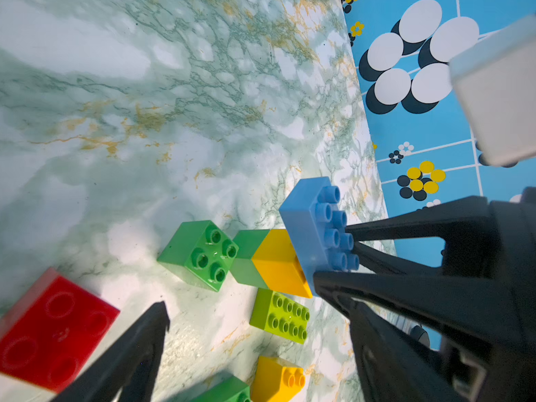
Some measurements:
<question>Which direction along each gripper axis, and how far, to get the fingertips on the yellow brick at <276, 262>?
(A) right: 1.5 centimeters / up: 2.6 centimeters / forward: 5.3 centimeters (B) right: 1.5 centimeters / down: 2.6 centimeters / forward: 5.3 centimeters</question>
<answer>B</answer>
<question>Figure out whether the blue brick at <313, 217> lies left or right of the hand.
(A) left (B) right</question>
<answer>B</answer>
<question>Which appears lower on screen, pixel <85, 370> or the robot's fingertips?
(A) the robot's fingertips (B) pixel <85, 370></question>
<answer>B</answer>
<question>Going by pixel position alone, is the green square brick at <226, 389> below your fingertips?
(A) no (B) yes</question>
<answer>B</answer>
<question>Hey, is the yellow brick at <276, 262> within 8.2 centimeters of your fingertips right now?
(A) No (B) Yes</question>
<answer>B</answer>
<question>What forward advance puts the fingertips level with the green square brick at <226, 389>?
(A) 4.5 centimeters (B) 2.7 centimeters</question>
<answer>B</answer>
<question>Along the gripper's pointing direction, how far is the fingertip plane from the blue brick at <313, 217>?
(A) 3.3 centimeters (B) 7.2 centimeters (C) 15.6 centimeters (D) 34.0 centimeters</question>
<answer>A</answer>
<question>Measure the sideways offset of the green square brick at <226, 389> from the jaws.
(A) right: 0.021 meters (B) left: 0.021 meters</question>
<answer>B</answer>
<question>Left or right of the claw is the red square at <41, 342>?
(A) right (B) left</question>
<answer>B</answer>
